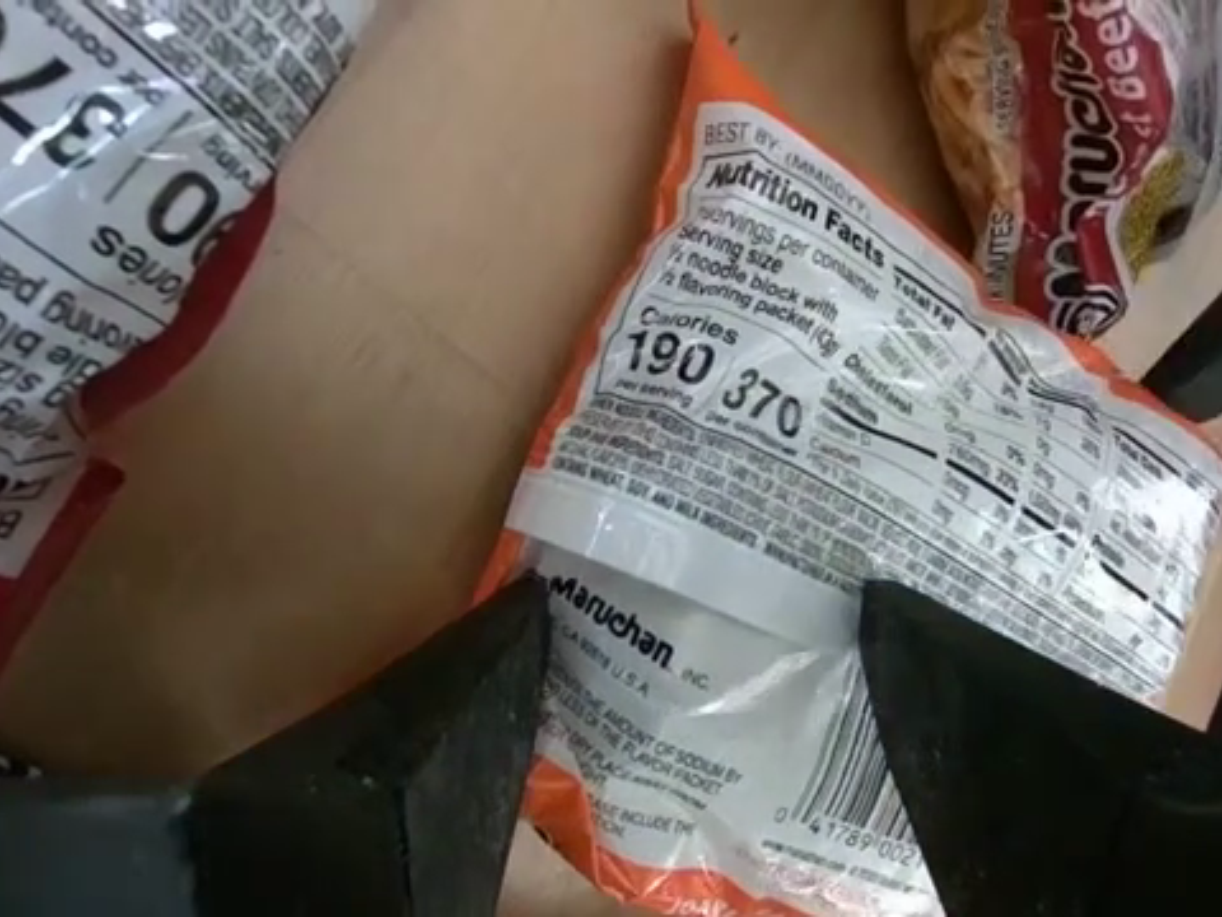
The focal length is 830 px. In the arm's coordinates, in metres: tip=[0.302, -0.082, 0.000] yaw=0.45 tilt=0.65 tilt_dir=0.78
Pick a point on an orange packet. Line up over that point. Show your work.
Orange packet: pixel (871, 561)
Going straight down, the gripper lands at: (700, 611)
Gap right in the picture ≈ 0.014 m
Gap up in the picture ≈ 0.008 m
Picture right, in the arm's axes = (cos(yaw), sin(yaw)) = (cos(0.45), sin(0.45)) = (0.900, 0.435)
Picture up, in the arm's axes = (-sin(yaw), cos(yaw)) = (-0.435, 0.900)
Move = gap right · picture right + gap up · picture up = 0.014 · (0.900, 0.435) + 0.008 · (-0.435, 0.900) = (0.009, 0.013) m
New position = tip + move = (0.302, -0.082) + (0.009, 0.013) = (0.311, -0.069) m
Distance to move = √(0.009² + 0.013²) = 0.016 m
Lined up before the move (within 0.02 m)? 0.016 < 0.02, so yes
